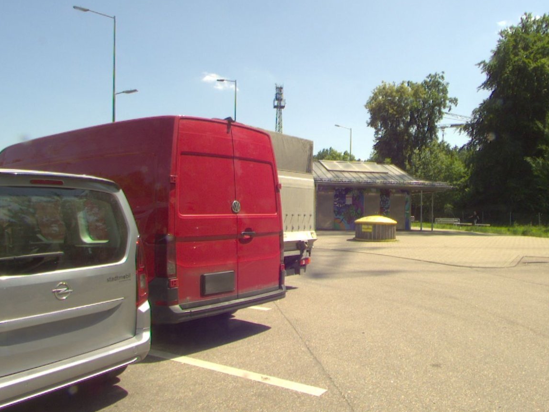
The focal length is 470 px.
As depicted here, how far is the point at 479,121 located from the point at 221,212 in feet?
171

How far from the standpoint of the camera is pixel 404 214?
2984 centimetres

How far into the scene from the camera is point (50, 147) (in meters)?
6.80

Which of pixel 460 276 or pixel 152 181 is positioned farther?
pixel 460 276

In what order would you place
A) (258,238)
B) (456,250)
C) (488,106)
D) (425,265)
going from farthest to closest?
(488,106)
(456,250)
(425,265)
(258,238)

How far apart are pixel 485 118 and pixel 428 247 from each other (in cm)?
3600

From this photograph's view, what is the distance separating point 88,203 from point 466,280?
8.62 m

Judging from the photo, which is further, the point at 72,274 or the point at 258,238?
the point at 258,238

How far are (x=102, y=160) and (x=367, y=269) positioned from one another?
8.19 metres

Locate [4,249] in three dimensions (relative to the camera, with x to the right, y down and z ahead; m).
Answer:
(-1.75, 0.28, 3.24)

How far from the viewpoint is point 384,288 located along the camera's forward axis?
9300mm

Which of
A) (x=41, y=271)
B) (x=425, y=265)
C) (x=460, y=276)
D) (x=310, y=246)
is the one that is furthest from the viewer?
(x=425, y=265)

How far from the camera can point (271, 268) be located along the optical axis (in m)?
6.02

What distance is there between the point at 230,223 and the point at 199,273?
0.69 m

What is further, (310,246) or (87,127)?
(310,246)

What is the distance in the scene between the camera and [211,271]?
526 centimetres

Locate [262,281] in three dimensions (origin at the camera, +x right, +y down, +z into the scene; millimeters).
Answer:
(-147, 896, 5871)

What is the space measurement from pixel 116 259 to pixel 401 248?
15331 mm

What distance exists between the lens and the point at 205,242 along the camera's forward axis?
17.2 feet

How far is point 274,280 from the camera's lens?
610 cm

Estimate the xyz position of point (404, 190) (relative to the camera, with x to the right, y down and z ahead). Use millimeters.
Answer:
(8445, -980, 29900)

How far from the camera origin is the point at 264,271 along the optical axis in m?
5.92

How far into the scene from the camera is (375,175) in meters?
29.9
